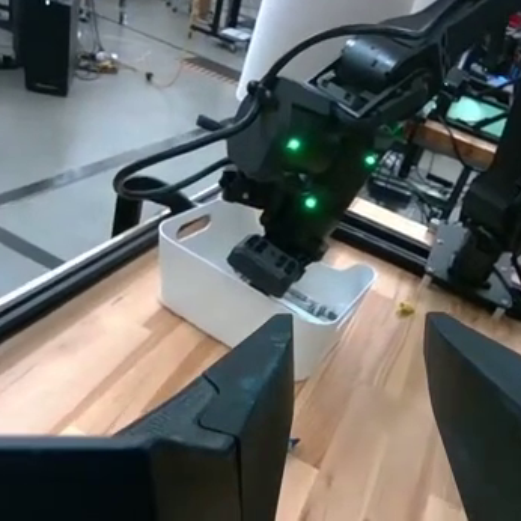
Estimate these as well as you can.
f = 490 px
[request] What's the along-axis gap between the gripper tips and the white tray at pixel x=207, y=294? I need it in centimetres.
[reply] 31.8
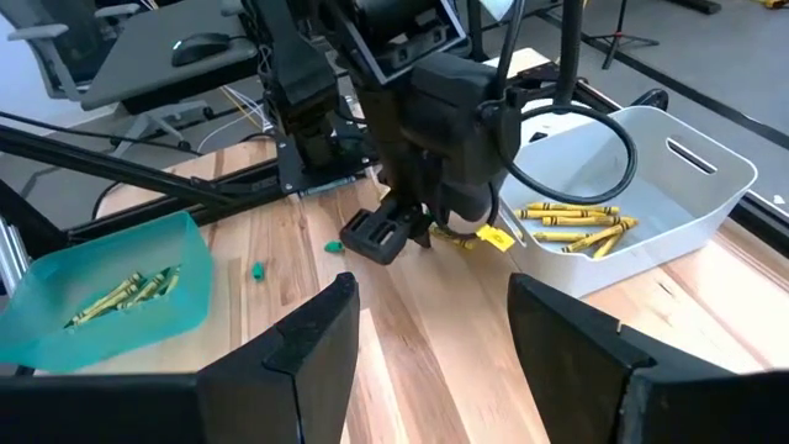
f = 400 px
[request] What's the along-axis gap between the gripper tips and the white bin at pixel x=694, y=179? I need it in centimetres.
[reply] 26.8
